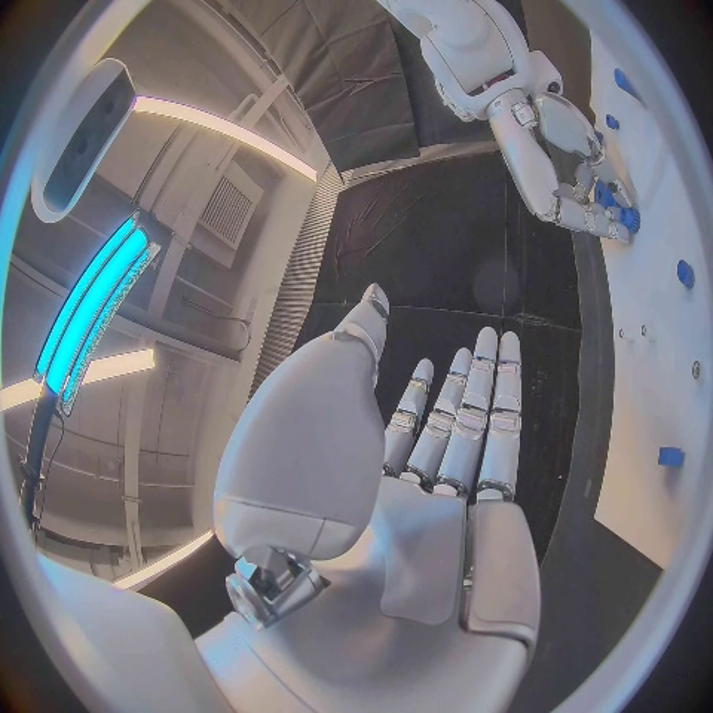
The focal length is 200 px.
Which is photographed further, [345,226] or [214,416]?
[214,416]

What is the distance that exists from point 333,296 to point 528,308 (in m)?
1.03

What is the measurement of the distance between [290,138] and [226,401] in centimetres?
276.9

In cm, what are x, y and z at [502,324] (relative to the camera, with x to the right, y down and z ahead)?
(54.8, -10.0, 65.1)

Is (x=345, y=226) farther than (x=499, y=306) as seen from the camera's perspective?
Yes

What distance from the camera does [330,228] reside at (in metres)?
1.44

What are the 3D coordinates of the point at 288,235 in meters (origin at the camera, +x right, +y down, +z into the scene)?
(-0.712, -0.984, 1.817)

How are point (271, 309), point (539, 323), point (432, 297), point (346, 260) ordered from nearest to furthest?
point (539, 323) → point (432, 297) → point (346, 260) → point (271, 309)

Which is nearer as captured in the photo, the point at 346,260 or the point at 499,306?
the point at 499,306

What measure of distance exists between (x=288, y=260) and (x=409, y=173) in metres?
1.21

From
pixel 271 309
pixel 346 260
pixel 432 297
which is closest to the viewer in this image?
pixel 432 297

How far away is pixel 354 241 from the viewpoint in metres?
1.23

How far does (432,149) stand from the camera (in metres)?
1.00

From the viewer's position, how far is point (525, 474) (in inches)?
19.33

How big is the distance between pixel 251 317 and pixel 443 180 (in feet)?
6.07

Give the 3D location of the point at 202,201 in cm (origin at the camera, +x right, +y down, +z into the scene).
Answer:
(-150.0, -119.6, 136.3)

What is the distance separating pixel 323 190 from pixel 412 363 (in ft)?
5.49

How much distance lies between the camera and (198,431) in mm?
1886

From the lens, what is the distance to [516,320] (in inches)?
24.28

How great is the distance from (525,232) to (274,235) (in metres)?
2.17

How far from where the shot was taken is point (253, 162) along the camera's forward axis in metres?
1.80

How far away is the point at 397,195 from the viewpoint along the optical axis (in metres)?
1.10

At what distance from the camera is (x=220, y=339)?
78.16 inches
